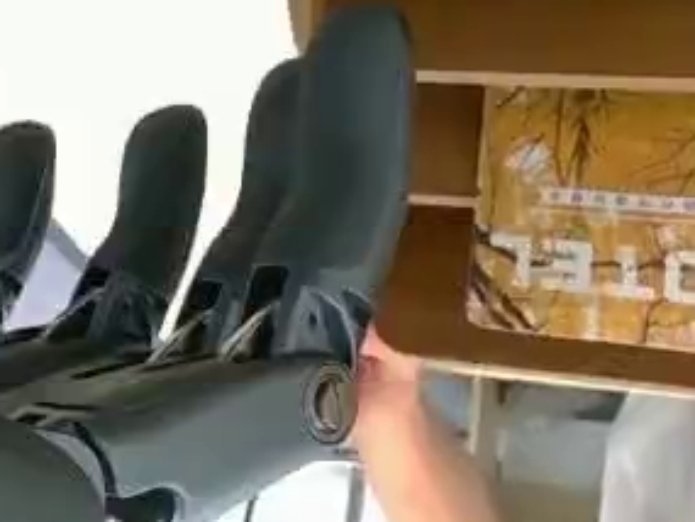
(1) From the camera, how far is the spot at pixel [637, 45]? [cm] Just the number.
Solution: 15.4
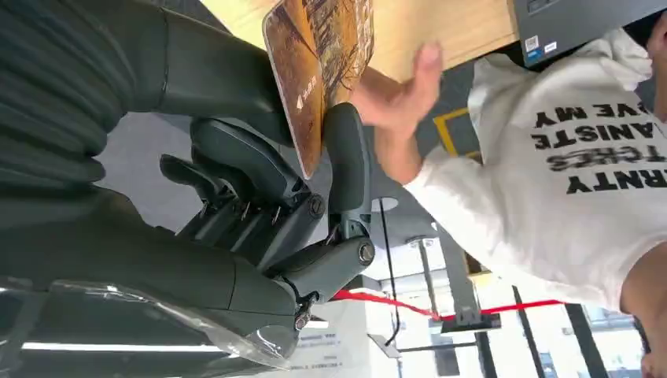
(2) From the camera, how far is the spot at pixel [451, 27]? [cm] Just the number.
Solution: 45.1
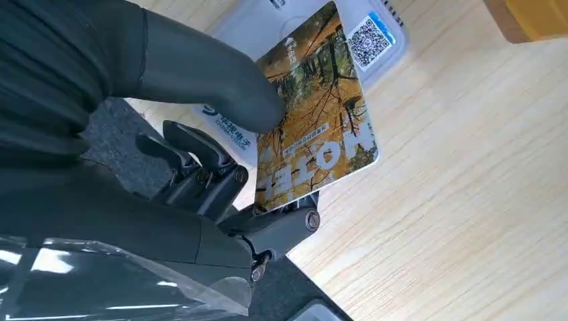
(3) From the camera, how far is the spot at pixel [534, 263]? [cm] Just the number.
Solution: 25.2
